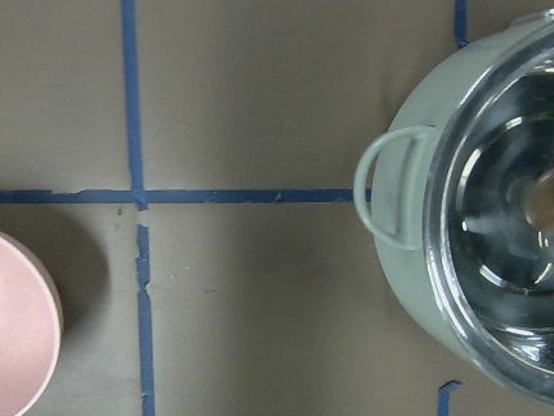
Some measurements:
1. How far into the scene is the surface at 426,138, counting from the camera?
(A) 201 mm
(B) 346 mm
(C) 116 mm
B
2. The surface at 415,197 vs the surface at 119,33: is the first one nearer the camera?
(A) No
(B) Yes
B
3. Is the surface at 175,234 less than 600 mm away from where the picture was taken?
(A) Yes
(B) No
A
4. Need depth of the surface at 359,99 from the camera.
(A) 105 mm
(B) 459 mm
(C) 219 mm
B
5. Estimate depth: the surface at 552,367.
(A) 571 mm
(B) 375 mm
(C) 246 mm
B
